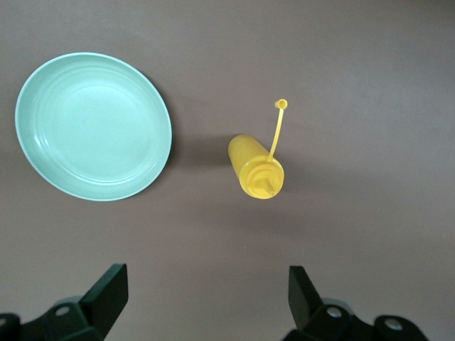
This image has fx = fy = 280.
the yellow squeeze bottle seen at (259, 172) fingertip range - 13.3 cm.
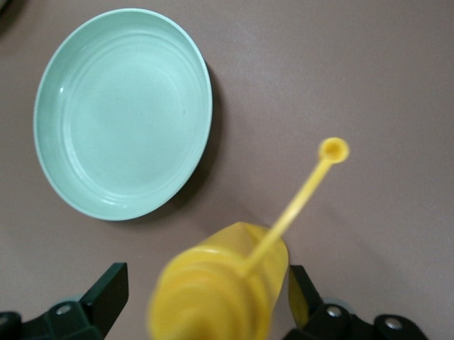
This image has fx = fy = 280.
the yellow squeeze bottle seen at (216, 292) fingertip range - 5.2 cm.
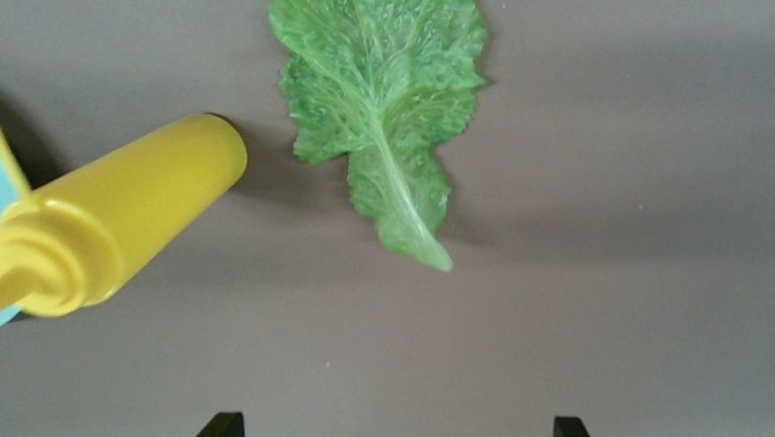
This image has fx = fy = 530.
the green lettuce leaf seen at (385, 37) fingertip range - 19.9 cm.
